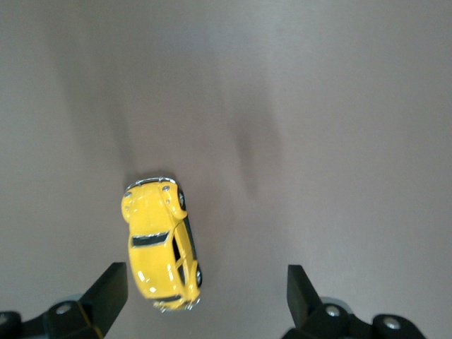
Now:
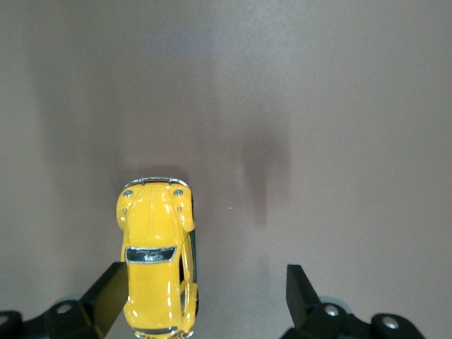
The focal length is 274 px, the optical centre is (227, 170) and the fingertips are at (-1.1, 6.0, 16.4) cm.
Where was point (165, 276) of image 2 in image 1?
[162, 255]
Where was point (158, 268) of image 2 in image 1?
[156, 249]
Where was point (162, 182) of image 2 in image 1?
[154, 182]
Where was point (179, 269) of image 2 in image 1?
[173, 249]
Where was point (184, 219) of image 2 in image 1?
[174, 209]
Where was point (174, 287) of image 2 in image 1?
[171, 263]
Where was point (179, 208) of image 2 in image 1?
[167, 201]
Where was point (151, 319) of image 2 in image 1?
[158, 290]
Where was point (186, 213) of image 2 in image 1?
[174, 204]
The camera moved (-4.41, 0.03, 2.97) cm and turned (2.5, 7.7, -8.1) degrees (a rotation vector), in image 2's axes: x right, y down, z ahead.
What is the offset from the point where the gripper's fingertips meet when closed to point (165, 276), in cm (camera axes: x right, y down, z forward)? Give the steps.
Match in image 1: (162, 255)
Lens distortion: small
Corrected for the turn = (162, 255) rotated by (-2.5, -7.7, 8.1) degrees = (107, 259)
Disparity in x = 107 − 165 = -58 px
Pixels from centre = 107 − 227 = -120 px
Depth = (focal length × move right − pixels from centre × move ahead) ÷ disparity = (274 × (-4.41) − (-120) × 2.97) ÷ (-58) = (-1208.34 − (-356.4)) ÷ (-58) = -851.94 ÷ (-58) = 14.7 cm
Right of the camera = (x − centre x) × depth ÷ focal length = (165 − 227) × 14.7 ÷ 274 = -3.3 cm
Down from the camera = (y − centre y) × depth ÷ focal length = (276 − 170) × 14.7 ÷ 274 = 5.7 cm
From the fingertips = (right, down, depth) − fingertips = (-3.3, 5.7, 14.7) − (-1.1, 6.0, 16.4) = (-2.2, -0.3, -1.7) cm
Between the fingers? maybe
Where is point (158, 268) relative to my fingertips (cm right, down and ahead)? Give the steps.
Match in image 1: (156, 249)
Lens distortion: small
Corrected for the turn = (156, 249) rotated by (-2.5, -7.7, 8.1) degrees = (102, 252)
Disparity in x = 102 − 158 = -56 px
Pixels from centre = 102 − 227 = -125 px
Depth = (focal length × move right − pixels from centre × move ahead) ÷ disparity = (274 × (-4.41) − (-125) × 2.97) ÷ (-56) = (-1208.34 − (-371.25)) ÷ (-56) = -837.09 ÷ (-56) = 14.9 cm
Right of the camera = (x − centre x) × depth ÷ focal length = (158 − 227) × 14.9 ÷ 274 = -3.8 cm
Down from the camera = (y − centre y) × depth ÷ focal length = (268 − 170) × 14.9 ÷ 274 = 5.3 cm
From the fingertips = (right, down, depth) − fingertips = (-3.8, 5.3, 14.9) − (-1.1, 6.0, 16.4) = (-2.7, -0.7, -1.5) cm
Between the fingers? maybe
